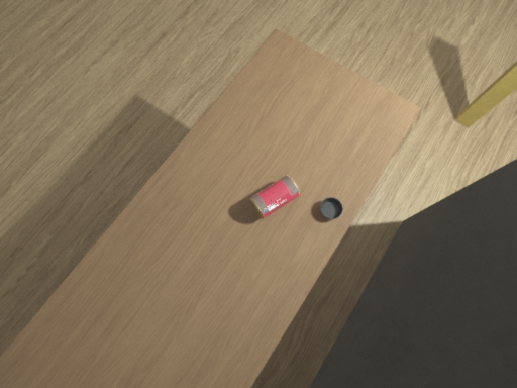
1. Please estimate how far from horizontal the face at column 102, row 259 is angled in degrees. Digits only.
0
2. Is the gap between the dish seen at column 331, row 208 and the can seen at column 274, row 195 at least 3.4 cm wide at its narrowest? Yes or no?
yes
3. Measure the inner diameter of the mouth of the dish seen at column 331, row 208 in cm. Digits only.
5.7
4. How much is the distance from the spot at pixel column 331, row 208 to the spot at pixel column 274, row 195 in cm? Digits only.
17.1
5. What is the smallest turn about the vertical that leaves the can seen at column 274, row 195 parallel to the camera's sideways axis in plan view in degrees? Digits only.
33
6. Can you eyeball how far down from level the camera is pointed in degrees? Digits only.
72
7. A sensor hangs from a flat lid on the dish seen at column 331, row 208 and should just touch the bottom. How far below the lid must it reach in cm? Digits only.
1.8
